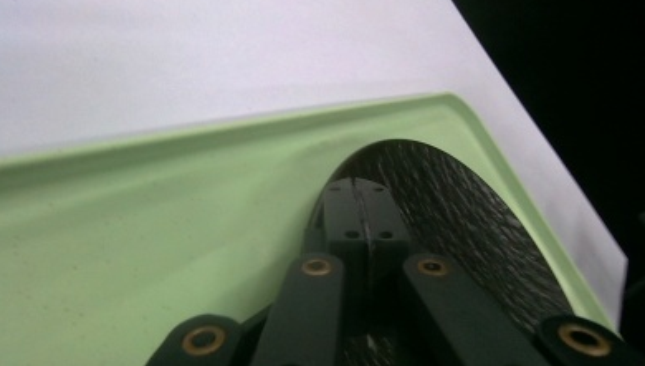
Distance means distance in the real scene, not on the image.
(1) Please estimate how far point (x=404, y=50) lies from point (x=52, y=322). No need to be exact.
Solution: 31 cm.
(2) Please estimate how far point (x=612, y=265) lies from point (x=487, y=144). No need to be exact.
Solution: 27 cm.
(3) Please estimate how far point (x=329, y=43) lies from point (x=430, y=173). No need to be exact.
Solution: 11 cm.
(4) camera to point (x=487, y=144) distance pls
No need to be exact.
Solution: 31 cm.
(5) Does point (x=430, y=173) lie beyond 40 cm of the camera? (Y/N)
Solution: N.
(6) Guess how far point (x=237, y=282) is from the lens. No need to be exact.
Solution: 12 cm.
